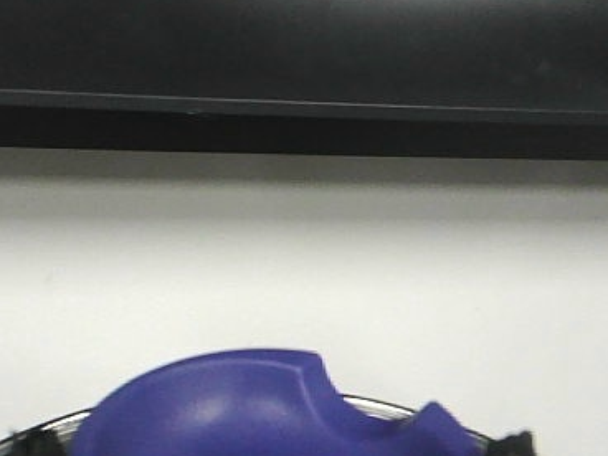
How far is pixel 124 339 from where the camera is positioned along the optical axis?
1.344 feet

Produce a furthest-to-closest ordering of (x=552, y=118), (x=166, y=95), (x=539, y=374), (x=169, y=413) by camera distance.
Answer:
(x=539, y=374), (x=552, y=118), (x=166, y=95), (x=169, y=413)

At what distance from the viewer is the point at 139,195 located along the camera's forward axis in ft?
1.301

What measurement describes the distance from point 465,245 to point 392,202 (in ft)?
0.163

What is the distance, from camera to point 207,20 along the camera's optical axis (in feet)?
1.180

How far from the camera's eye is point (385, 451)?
12.7 cm

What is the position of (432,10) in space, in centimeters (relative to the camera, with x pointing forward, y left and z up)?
(38.9, -6.0, 10.1)

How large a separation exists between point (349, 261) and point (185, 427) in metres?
0.309

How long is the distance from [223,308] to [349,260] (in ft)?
0.235

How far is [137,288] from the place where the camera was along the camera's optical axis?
406 mm

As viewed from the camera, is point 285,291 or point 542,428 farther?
point 542,428

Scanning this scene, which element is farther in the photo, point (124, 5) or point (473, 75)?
point (473, 75)

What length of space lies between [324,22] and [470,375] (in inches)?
8.56

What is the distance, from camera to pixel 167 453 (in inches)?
4.85

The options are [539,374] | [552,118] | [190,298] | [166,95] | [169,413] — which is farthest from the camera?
[539,374]

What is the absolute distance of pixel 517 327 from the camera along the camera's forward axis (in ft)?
1.532

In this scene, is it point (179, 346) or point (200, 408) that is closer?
point (200, 408)

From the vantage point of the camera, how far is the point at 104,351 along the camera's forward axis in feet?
1.340

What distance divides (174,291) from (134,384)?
0.286 m

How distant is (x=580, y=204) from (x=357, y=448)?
36.5 centimetres

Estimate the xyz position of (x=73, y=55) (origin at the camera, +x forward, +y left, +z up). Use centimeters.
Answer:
(33.9, 9.6, 7.1)

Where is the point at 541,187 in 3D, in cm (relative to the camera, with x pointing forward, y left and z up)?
(45.3, -13.0, 2.2)

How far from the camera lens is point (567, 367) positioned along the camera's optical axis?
1.576 feet
